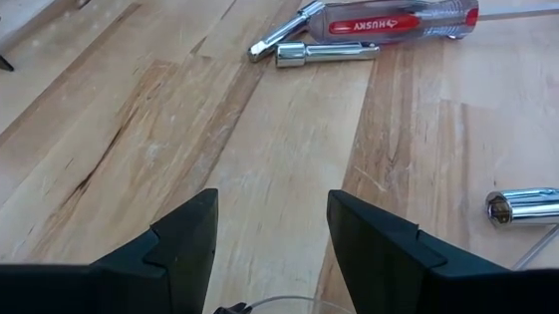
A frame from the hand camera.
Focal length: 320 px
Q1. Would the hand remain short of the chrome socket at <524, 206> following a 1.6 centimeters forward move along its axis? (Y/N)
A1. Y

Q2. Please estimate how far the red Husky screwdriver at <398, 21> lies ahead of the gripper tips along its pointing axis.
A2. 13.4 centimeters

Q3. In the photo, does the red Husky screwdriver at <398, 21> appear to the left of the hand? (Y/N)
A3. N

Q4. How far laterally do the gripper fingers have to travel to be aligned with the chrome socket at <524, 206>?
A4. 11.5 centimeters to the right

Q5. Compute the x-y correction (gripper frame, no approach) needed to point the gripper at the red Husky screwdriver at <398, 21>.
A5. 9.3 centimeters to the right, 6.2 centimeters up

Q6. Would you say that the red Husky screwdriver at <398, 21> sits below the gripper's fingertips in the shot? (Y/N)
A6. N

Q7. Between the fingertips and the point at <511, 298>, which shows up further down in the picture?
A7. the point at <511, 298>

